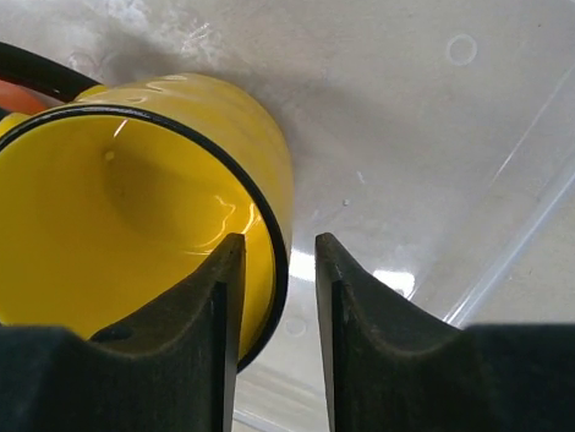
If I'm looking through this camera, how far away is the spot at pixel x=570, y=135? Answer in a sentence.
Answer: From where the picture was taken, the spot at pixel x=570, y=135 is about 18.8 centimetres away.
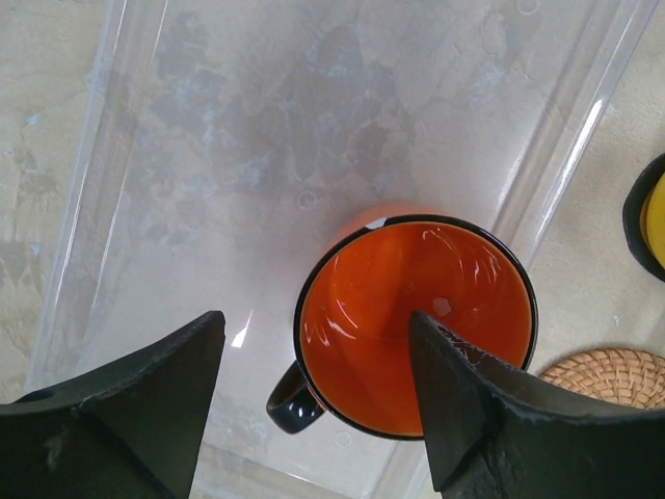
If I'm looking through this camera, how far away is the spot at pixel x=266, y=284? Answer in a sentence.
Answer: From where the picture was taken, the spot at pixel x=266, y=284 is about 23.8 centimetres away.
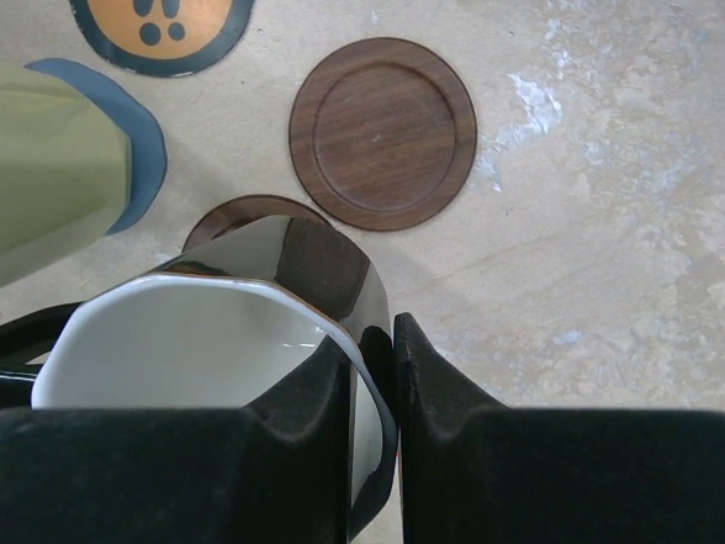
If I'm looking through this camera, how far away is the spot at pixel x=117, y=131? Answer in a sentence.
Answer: From where the picture was taken, the spot at pixel x=117, y=131 is about 21.3 centimetres away.
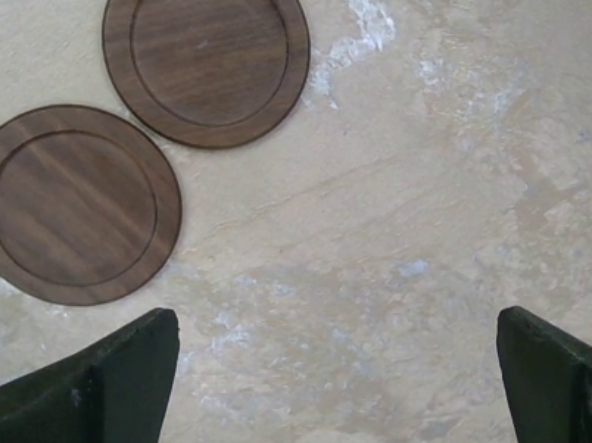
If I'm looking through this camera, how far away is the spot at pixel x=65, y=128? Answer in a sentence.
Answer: From where the picture was taken, the spot at pixel x=65, y=128 is about 25.9 centimetres away.
